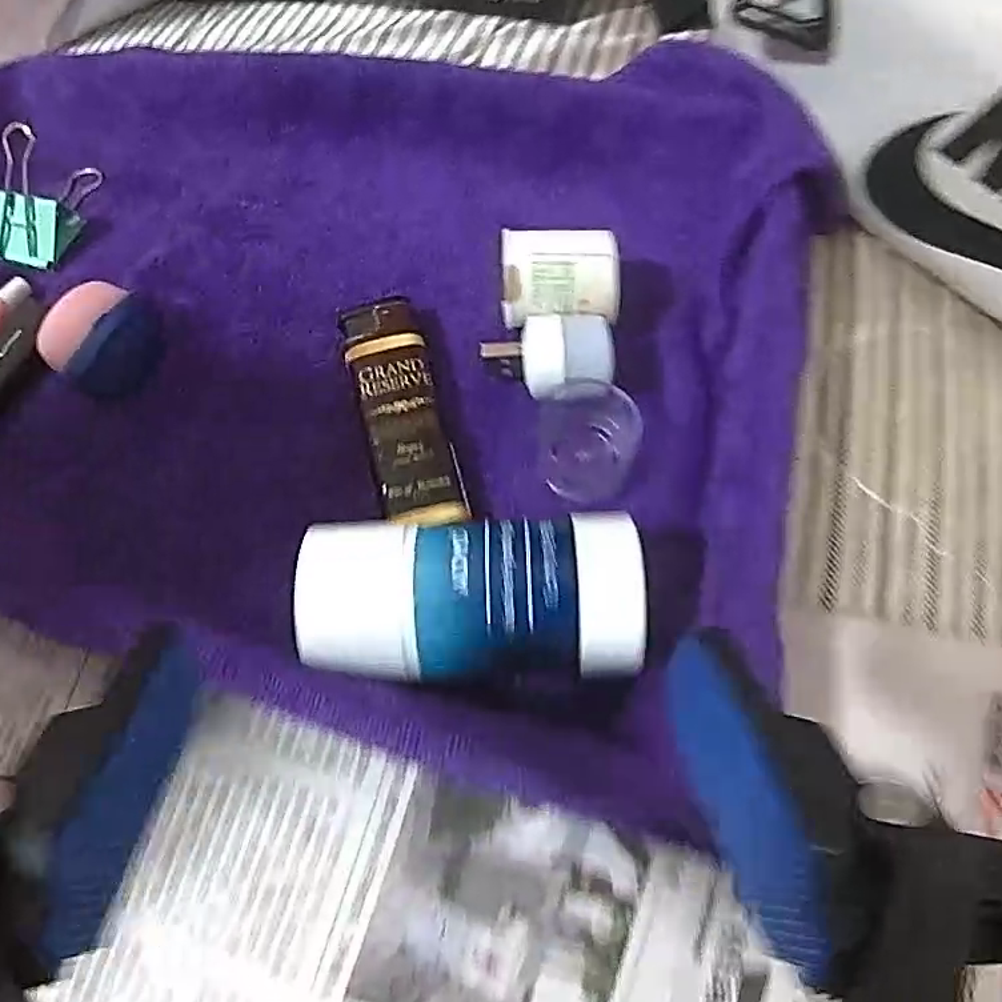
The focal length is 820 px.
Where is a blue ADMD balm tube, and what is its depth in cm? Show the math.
Position in the image: (447, 602)
Endpoints: (295, 606), (645, 594)
Size in pixels = √((645 - 295)² + (606 - 594)²) = 350 px
Real size ≈ 7.5 cm
Distance = focal length × real size / size in pixels = 820 × 7.5 / 350 = 17.6 cm
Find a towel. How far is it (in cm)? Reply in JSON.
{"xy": [291, 188], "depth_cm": 28.8}
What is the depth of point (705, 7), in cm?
31.9
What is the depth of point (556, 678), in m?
0.175
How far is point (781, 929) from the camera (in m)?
0.066
